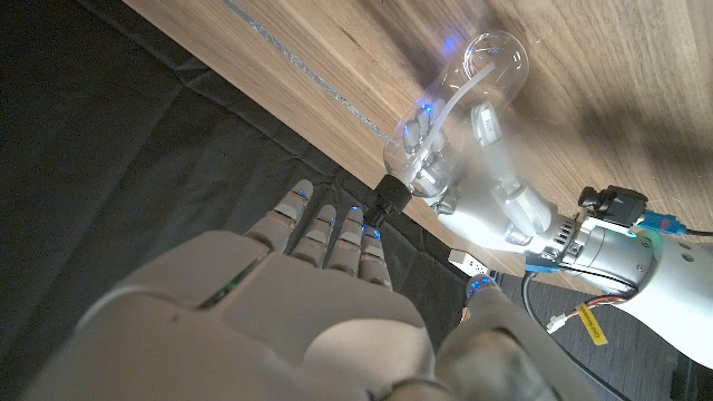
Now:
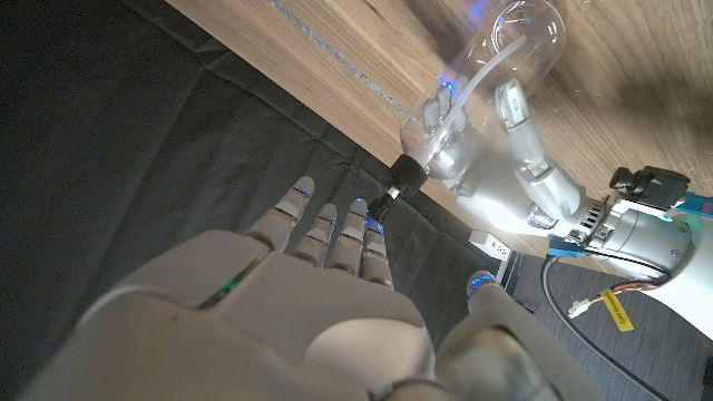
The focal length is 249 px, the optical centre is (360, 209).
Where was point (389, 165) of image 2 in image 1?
[370, 185]
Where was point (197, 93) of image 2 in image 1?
[175, 109]
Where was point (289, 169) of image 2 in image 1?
[268, 188]
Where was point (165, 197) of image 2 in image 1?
[133, 215]
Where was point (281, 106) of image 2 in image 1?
[262, 125]
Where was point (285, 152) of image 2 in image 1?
[265, 170]
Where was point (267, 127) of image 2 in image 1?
[247, 145]
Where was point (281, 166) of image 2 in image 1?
[260, 184]
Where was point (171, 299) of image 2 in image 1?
on the gripper
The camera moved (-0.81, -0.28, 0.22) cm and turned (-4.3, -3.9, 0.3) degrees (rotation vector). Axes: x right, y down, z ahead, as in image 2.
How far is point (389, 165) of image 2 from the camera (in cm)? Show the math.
Match in image 1: (370, 185)
Lens distortion: small
With the camera's turn undone = (370, 185) rotated by (4.3, 3.9, -0.3) degrees = (387, 166)
Parallax in x = 387 - 389 = -2 px, too small to triangulate
Estimated depth ≈ 74.5 cm
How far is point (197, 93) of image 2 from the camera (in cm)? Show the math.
Match in image 1: (175, 109)
Lens distortion: small, but non-square pixels can throw off triangulation
Estimated depth ≈ 54.4 cm
